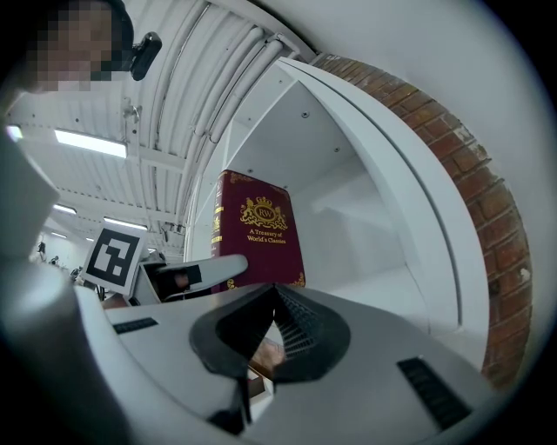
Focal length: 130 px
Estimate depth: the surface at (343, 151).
11.4 inches.
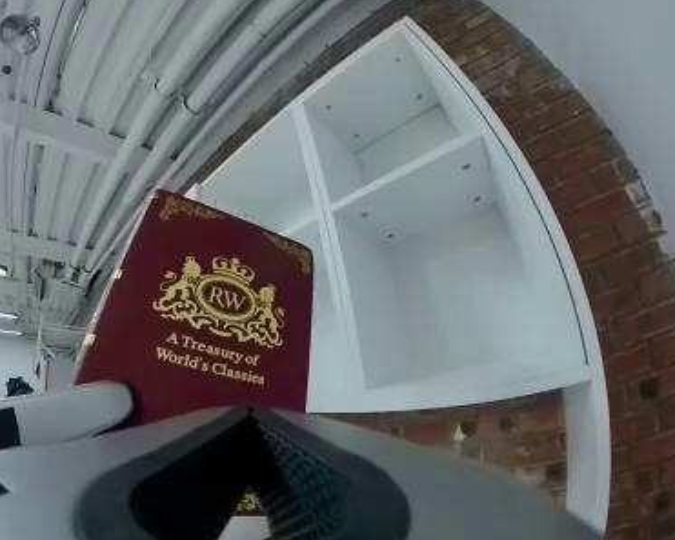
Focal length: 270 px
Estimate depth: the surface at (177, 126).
43.9 inches.
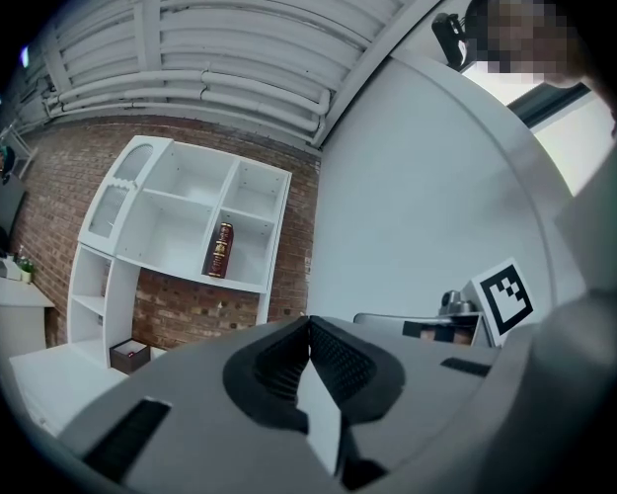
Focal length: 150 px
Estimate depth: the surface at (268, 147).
44.7 inches.
